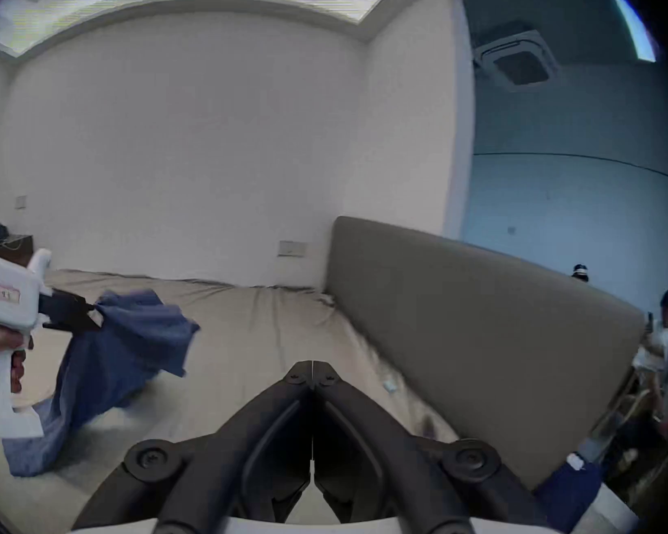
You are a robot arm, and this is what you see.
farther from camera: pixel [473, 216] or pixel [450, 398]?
pixel [473, 216]
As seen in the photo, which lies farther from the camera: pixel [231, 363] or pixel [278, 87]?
pixel [278, 87]
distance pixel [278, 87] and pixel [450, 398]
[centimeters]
168.7
